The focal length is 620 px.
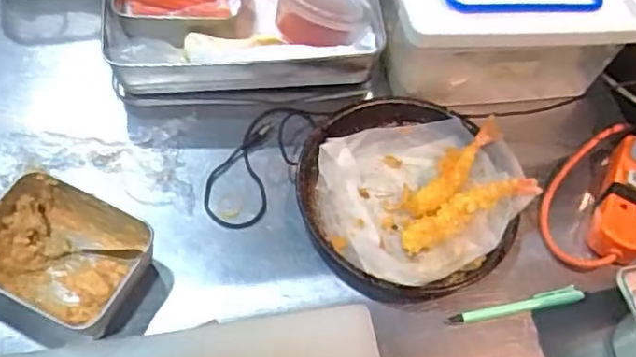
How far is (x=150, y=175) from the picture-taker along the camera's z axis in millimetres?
593

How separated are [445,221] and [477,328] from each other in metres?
0.099

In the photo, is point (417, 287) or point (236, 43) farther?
point (236, 43)

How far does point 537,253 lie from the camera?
0.599 meters

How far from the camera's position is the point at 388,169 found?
62.1 cm

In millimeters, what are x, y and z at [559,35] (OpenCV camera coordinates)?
(225, -132, 576)

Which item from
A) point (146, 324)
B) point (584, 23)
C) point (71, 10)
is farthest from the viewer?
point (71, 10)

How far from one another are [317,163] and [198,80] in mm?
145

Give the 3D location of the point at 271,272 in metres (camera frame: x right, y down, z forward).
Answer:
(-0.043, 0.086, 0.568)

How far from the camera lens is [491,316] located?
0.559 m

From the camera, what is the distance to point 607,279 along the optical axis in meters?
0.567

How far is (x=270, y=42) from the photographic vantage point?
0.638 metres

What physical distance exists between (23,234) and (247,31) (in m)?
0.290

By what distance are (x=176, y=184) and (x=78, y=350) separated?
0.174m

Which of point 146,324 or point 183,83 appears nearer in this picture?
point 146,324

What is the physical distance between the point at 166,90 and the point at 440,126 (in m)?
0.284

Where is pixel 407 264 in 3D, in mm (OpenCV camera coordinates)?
(82, 78, 571)

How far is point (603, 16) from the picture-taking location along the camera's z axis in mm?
593

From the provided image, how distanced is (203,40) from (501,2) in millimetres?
296

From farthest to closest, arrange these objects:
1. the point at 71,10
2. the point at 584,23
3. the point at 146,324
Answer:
the point at 71,10, the point at 584,23, the point at 146,324

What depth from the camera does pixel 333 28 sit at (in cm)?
62.9

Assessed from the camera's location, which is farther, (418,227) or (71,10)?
(71,10)

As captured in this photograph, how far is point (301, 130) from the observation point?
632mm
